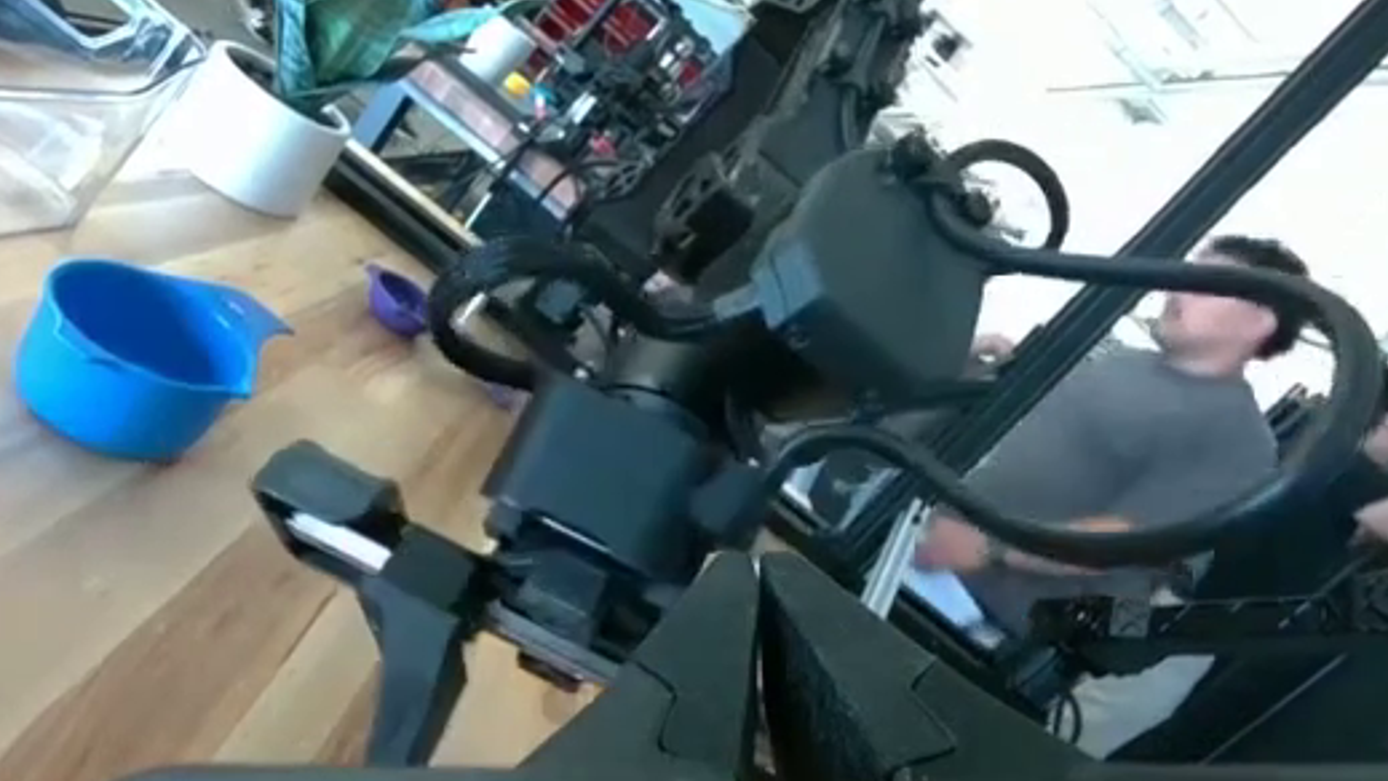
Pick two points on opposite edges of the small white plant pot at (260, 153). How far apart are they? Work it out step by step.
Actual size ≈ 7.4 cm
Edges: (217, 191), (276, 99)
Size in the image = √((276 − 217)² + (191 − 99)²) = 109 px
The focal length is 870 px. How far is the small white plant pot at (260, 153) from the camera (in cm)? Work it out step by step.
Distance = focal length × actual size ÷ size in the image = 870 × 7.4 ÷ 109 = 59.1 cm
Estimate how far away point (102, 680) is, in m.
0.258
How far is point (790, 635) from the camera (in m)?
0.085
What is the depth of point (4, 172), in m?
0.369
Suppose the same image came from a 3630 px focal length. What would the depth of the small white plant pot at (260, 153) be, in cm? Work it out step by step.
Distance = focal length × actual size ÷ size in the image = 3630 × 7.4 ÷ 109 = 246.4 cm
